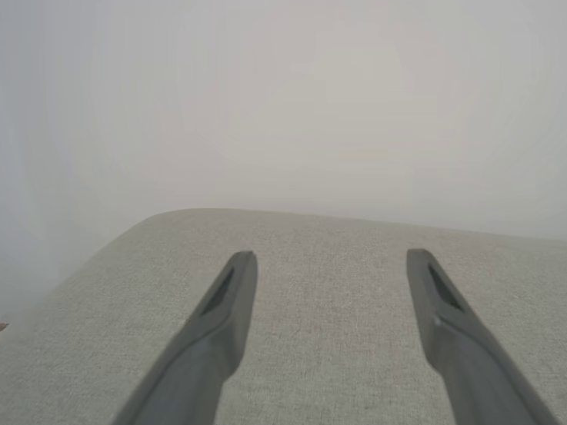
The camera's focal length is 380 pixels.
Give me the range from the camera to the point at 204,340. Tell me briefly.
=> About 8.1 cm from the camera.
Depth to the point at 488,268, please. Tell me briefly.
=> Around 34.5 cm.
Estimate the camera's range to the point at 194,142. Tell me briefly.
=> Close to 69.2 cm.
Where along the depth axis is the point at 168,38, counting from the camera? Tell me briefly.
=> Somewhere near 61.6 cm.
Measured from the camera, is the point at 81,413 farther than the point at 69,10?
=> No
How much distance separates the camera from the point at 448,295? Tell me briefly.
=> 8.3 cm.
